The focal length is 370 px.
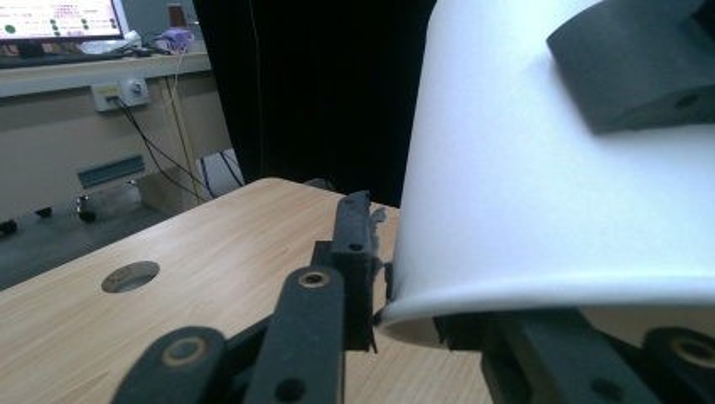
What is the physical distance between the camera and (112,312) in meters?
0.30

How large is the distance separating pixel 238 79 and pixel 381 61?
0.49 meters

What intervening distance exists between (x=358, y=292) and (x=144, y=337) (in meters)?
0.27

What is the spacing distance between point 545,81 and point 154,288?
354 mm

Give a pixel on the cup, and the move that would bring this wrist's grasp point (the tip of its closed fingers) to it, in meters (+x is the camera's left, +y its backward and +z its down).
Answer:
[540, 169], offset (-0.027, 0.041, -0.014)

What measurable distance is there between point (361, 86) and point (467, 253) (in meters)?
1.25

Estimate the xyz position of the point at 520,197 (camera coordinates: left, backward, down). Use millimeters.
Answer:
(-33, -73, -1)

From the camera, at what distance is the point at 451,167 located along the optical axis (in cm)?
7.6

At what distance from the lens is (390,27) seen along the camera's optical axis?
1106 mm

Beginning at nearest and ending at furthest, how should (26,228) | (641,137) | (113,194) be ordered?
(641,137), (26,228), (113,194)

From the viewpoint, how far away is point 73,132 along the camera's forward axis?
1.18 meters

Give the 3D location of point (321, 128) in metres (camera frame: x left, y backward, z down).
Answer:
(0.150, -1.502, -0.302)

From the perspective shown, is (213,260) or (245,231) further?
(245,231)

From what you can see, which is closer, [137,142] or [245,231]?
[245,231]

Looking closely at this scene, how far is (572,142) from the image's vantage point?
0.07m

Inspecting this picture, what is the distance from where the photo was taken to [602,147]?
0.216ft

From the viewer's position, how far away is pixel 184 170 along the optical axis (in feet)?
4.98

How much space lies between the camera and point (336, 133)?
141.2 cm
